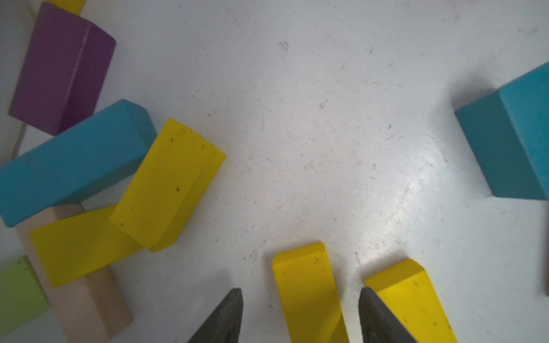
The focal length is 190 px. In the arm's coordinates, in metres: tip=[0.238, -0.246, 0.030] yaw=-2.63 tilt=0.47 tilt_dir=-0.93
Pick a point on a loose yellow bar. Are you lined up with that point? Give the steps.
Loose yellow bar: at (299, 267)
Going straight down, the gripper lands at: (290, 290)
Gap right in the image ≈ 0.005 m
Gap up in the image ≈ 0.011 m
Image right, in the arm's axes = (cos(yaw), sin(yaw)) = (cos(-2.63), sin(-2.63)) = (-0.872, -0.490)
Image up, in the arm's axes = (-sin(yaw), cos(yaw)) = (0.490, -0.872)
Move = gap right × image right + gap up × image up = 0.005 × (-0.872, -0.490) + 0.011 × (0.490, -0.872) = (0.001, -0.012) m
Target = tip + move = (0.238, -0.246) + (0.001, -0.012) = (0.239, -0.258) m
Distance to move = √(0.001² + (-0.012)²) = 0.012 m
Lined up (within 0.02 m)? 0.012 < 0.02, so yes
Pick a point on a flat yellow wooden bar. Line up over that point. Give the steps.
Flat yellow wooden bar: at (310, 303)
Going straight down, the gripper lands at: (290, 290)
Gap right in the image ≈ 0.010 m
Gap up in the image ≈ -0.005 m
Image right, in the arm's axes = (cos(yaw), sin(yaw)) = (cos(-2.63), sin(-2.63)) = (-0.872, -0.490)
Image up, in the arm's axes = (-sin(yaw), cos(yaw)) = (0.490, -0.872)
Move = gap right × image right + gap up × image up = 0.010 × (-0.872, -0.490) + (-0.005) × (0.490, -0.872) = (-0.011, -0.001) m
Target = tip + move = (0.238, -0.246) + (-0.011, -0.001) = (0.227, -0.247) m
Distance to move = √((-0.011)² + (-0.001)²) = 0.011 m
Lined up before the move (within 0.02 m)? 0.011 < 0.02, so yes
